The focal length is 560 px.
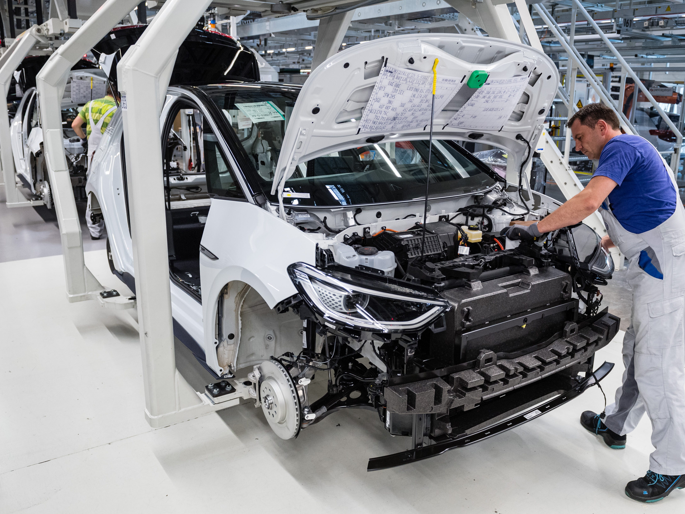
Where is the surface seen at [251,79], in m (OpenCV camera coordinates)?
(-0.76, -1.47, 4.66)

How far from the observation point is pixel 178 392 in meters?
2.56

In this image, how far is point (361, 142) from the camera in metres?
2.55

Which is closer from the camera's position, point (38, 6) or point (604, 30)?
point (38, 6)

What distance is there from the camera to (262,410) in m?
3.01

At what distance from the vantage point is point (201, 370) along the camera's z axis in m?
3.42

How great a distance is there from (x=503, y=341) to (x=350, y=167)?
1206 mm

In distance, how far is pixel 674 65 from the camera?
18.0 meters

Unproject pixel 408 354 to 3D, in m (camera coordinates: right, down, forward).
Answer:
(0.23, 0.35, 1.99)

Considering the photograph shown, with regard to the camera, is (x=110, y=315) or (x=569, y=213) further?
(x=110, y=315)

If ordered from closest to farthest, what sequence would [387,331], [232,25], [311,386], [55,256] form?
[387,331] → [311,386] → [55,256] → [232,25]

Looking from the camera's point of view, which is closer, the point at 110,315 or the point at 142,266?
the point at 142,266

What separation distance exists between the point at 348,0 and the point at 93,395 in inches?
108

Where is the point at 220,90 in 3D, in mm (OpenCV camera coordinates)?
(-656, -894, 3020)

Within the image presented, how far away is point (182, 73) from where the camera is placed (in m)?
4.17

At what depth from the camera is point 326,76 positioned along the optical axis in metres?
2.06

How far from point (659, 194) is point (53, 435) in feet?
9.80

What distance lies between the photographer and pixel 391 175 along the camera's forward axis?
2.92 meters

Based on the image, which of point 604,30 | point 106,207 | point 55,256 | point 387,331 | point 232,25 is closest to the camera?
point 387,331

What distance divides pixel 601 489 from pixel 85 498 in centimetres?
220

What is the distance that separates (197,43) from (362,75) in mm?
2419

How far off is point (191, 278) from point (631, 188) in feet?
7.73

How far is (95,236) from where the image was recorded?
16.9 feet
